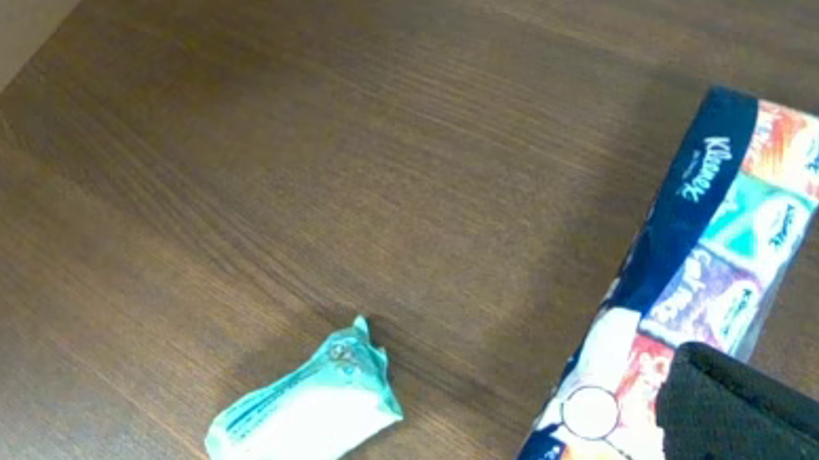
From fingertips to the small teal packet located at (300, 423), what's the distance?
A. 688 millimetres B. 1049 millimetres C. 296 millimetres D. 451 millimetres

C

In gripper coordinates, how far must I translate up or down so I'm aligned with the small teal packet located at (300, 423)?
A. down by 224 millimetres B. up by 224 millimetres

A

